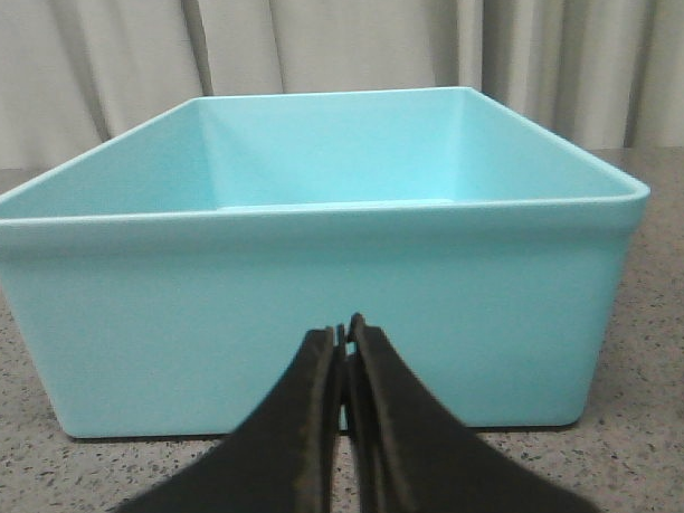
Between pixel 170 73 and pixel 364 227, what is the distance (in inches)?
20.88

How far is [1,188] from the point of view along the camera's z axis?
618 mm

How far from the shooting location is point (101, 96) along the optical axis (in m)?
0.66

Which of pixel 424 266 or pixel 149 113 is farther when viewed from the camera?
pixel 149 113

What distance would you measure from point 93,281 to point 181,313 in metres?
0.03

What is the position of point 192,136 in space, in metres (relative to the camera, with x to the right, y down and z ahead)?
(-0.122, -0.097, 0.445)

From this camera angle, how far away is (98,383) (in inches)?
8.59

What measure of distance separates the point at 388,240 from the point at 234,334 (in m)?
0.07

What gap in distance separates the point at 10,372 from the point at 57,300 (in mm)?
120

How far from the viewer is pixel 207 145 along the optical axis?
47.8 cm

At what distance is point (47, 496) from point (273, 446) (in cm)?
18.4

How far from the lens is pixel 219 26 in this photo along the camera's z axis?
603 millimetres

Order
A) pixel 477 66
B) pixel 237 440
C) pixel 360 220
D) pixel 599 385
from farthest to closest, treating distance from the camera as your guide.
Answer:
pixel 477 66 → pixel 599 385 → pixel 360 220 → pixel 237 440

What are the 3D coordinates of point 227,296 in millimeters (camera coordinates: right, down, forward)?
(-41, 14, 198)

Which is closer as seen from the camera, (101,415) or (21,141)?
(101,415)

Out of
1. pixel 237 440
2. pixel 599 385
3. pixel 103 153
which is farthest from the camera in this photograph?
pixel 103 153

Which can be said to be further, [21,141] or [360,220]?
[21,141]

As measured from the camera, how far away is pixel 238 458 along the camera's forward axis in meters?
0.07

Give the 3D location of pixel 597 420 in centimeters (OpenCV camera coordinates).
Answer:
(10.6, 6.8, 23.3)

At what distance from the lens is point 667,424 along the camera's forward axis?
0.751 feet

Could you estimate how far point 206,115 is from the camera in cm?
47.1

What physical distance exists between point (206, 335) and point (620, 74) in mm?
618

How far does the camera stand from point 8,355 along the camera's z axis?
0.30 meters
